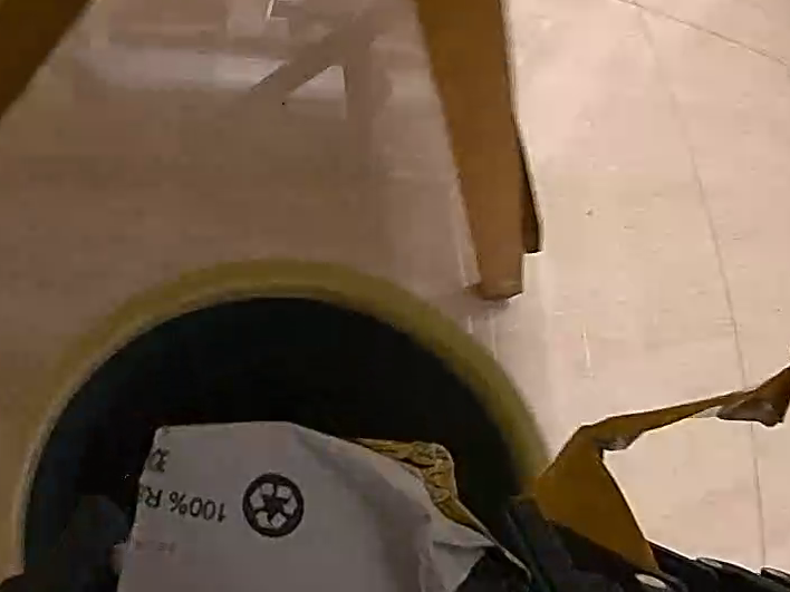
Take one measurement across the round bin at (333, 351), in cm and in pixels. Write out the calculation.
Actual size: about 19.2 cm
Edges: (47, 422), (506, 381)
Size in the image = sqrt((506 - 47)^2 + (422 - 381)^2) = 461 px
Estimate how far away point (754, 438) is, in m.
0.617
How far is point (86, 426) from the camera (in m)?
0.284
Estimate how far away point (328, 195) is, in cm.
57.7
